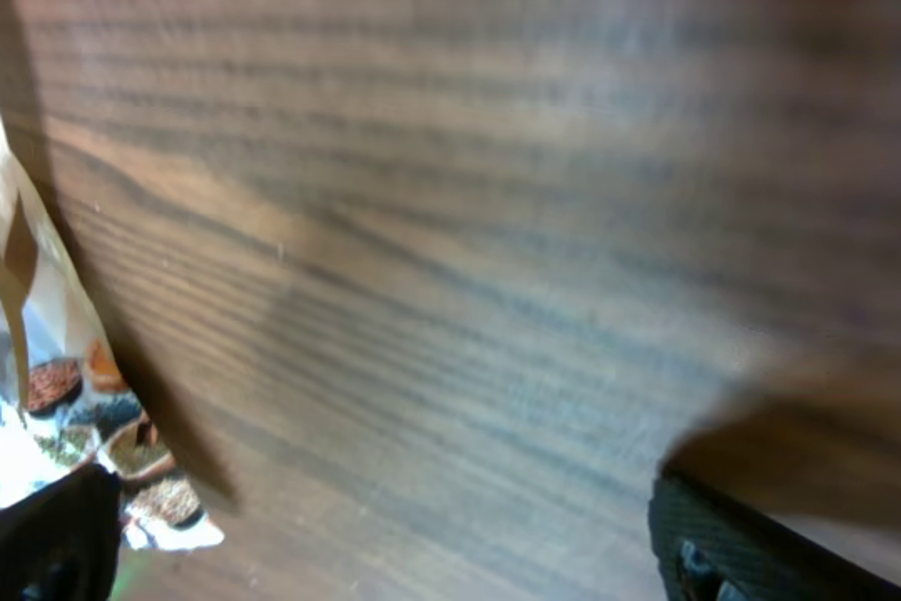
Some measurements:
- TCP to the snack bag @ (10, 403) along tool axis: 3.8 centimeters
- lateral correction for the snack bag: 9.6 centimeters left
